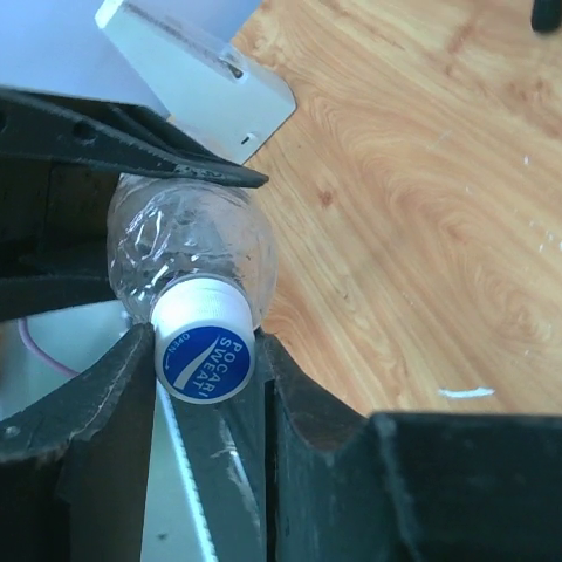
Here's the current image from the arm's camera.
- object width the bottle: 0.061 m.
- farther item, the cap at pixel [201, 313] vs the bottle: The bottle.
